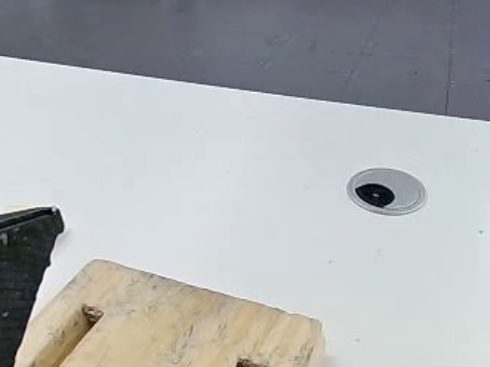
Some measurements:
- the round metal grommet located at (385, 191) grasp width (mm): 57
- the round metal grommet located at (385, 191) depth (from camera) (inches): 13.3
